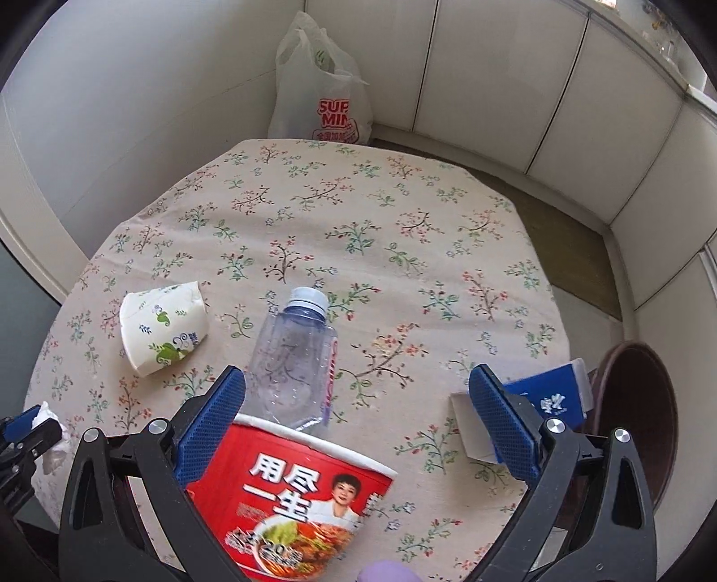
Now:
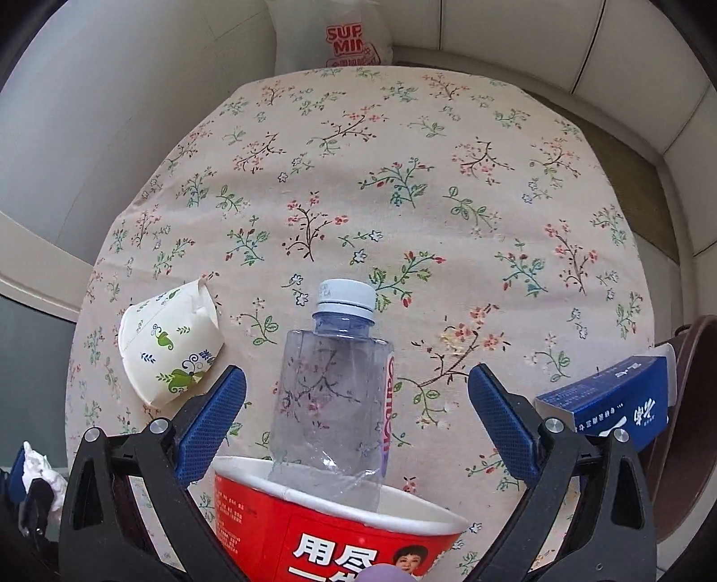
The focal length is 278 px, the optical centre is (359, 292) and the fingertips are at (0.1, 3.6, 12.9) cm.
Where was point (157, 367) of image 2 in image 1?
[151, 338]
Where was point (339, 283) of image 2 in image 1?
[305, 289]
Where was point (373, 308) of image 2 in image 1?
[326, 314]
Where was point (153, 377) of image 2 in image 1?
[145, 346]
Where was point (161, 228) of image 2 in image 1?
[164, 241]
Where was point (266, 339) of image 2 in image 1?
[242, 334]
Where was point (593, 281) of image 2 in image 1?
[502, 313]
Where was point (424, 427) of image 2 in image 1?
[358, 408]
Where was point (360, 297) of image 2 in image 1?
[319, 301]
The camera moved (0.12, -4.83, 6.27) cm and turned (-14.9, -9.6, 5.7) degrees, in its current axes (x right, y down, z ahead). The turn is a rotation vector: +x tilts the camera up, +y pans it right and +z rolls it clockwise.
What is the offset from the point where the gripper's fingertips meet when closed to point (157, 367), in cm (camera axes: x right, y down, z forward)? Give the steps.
Match in image 1: (151, 338)
Lens distortion: significant, but it mostly cancels in the depth
Corrected for the turn = (151, 338) rotated by (14.9, 9.6, -5.7) degrees = (220, 280)
Disparity in y = 280 - 367 = -87 px
Pixels from centre = 280 - 292 = -12 px
Depth = (focal length · move down - pixels from centre · move ahead) / disparity = (278 · (-4.83) - (-12) · 6.27) / (-87) = (-1342.74 - (-75.24)) / (-87) = -1267.5 / (-87) = 14.6 cm
Right of the camera ≈ -13.7 cm
Down from the camera ≈ 5.1 cm
Offset = (right, down, depth) - fingertips = (-13.7, 5.1, 14.6) - (0.1, 3.6, 12.9) = (-13.8, 1.5, 1.7) cm
Between the fingers? no
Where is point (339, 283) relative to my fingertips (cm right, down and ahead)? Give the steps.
Match in image 1: (305, 289)
Lens distortion: small
Corrected for the turn = (305, 289) rotated by (14.9, 9.6, -5.7) degrees = (348, 219)
Disparity in y = 219 - 283 = -64 px
Pixels from centre = 219 - 292 = -73 px
Depth = (focal length · move down - pixels from centre · move ahead) / disparity = (278 · (-4.83) - (-73) · 6.27) / (-64) = (-1342.74 - (-457.71)) / (-64) = -885.03 / (-64) = 13.8 cm
Right of the camera = (x - centre x) · depth / focal length = (339 - 359) · 13.8 / 278 = -1.0 cm
Down from the camera = (y - centre y) · depth / focal length = (283 - 292) · 13.8 / 278 = -0.4 cm
Offset = (right, down, depth) - fingertips = (-1.0, -0.4, 13.8) - (0.1, 3.6, 12.9) = (-1.1, -4.0, 0.9) cm
Between the fingers? no
